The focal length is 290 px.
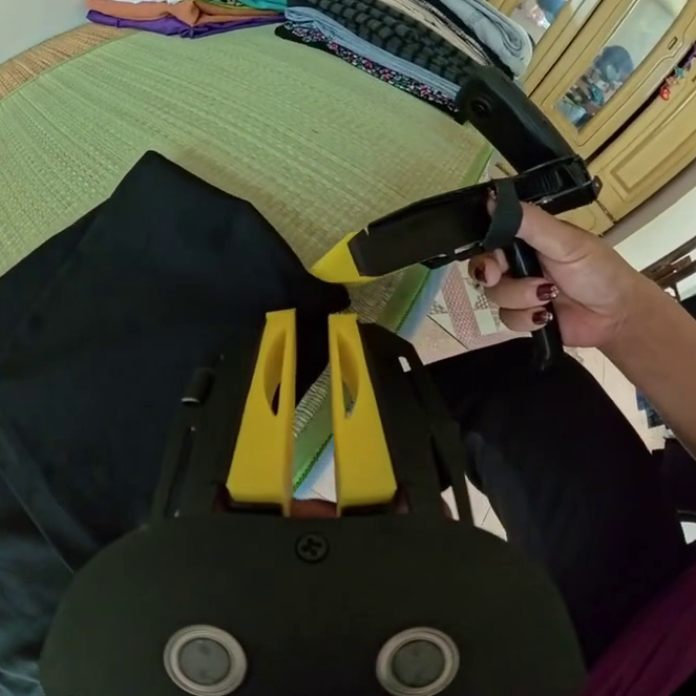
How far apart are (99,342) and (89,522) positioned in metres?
0.145

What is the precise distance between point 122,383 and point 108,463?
0.064 meters

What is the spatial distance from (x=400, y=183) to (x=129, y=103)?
17.14 inches

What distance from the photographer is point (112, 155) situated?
23.8 centimetres

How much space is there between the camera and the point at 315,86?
15.19 inches

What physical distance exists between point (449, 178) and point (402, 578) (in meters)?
0.489

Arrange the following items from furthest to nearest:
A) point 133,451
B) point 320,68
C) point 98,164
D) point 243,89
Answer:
point 320,68
point 243,89
point 98,164
point 133,451

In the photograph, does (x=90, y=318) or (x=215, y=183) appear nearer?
(x=90, y=318)

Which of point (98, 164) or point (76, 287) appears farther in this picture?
point (98, 164)

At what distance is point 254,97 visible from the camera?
33.6 cm

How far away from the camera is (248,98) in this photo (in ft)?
1.086

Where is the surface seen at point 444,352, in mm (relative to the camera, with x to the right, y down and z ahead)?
(390, 19, 1161)

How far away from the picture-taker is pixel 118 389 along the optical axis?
181mm

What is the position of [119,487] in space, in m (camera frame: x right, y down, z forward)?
(-0.167, 0.109, 0.164)

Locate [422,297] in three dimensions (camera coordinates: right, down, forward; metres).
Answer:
(0.083, -0.054, 0.317)

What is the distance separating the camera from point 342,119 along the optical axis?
372 millimetres

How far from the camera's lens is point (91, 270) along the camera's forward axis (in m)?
0.189

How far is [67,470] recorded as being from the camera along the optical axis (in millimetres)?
148

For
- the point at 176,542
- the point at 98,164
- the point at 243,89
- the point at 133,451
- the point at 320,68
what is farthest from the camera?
the point at 320,68

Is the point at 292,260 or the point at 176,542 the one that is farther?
the point at 292,260

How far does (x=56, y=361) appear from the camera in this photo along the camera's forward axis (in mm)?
165

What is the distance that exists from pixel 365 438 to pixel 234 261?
0.201 m

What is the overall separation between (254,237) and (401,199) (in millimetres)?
215
